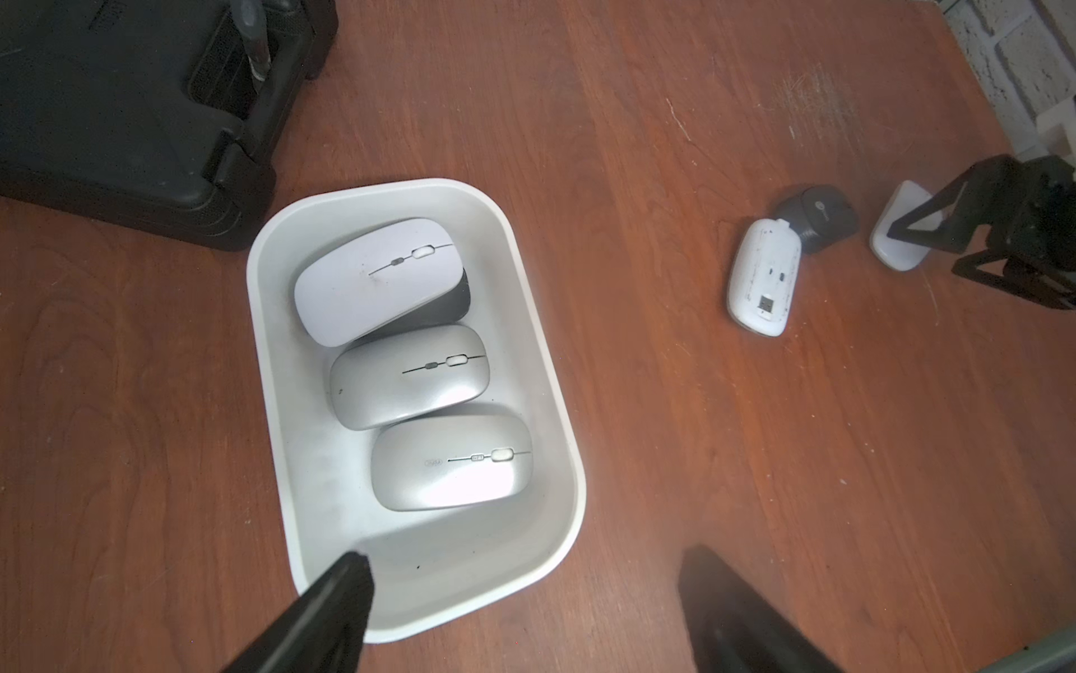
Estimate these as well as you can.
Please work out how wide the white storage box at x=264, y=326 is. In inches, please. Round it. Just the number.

6

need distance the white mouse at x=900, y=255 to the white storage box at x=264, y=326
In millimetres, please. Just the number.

573

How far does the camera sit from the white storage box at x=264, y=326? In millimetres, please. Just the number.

214

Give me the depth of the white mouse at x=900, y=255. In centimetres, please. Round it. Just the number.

39

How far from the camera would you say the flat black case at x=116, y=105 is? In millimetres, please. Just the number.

232

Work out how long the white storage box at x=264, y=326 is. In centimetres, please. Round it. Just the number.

25

